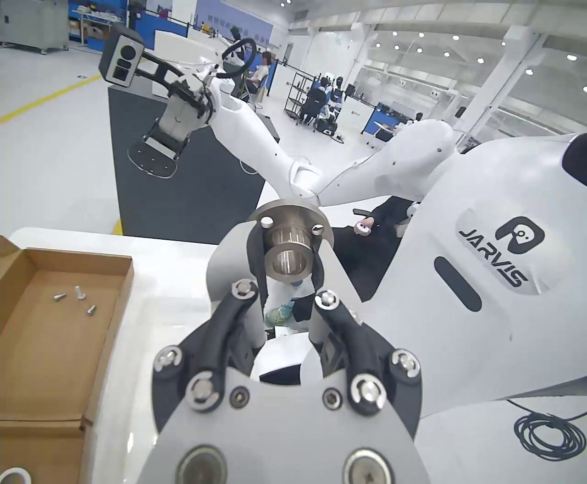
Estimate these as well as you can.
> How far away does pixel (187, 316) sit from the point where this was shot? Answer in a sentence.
The estimated depth of pixel (187, 316) from the camera is 51.4 centimeters.
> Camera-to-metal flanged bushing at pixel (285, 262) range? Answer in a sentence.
The metal flanged bushing at pixel (285, 262) sits 13.4 centimeters from the camera.
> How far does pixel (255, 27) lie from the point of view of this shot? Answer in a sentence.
The camera sees pixel (255, 27) at a depth of 545.4 centimeters.
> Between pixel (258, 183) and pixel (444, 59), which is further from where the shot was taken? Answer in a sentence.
Depth comparison of pixel (444, 59) and pixel (258, 183): the farther is pixel (444, 59).
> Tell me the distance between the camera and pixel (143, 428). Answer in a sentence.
Seen from the camera, pixel (143, 428) lies at a depth of 34.7 centimeters.
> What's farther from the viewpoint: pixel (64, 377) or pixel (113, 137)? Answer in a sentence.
As for pixel (64, 377) and pixel (113, 137), the farther away is pixel (113, 137).
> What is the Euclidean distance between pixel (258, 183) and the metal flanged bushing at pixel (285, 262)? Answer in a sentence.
A string stretched from pixel (258, 183) to the metal flanged bushing at pixel (285, 262) would measure 117.2 centimeters.
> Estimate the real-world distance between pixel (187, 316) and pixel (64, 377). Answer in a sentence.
Pixel (187, 316) and pixel (64, 377) are 23.6 centimeters apart.
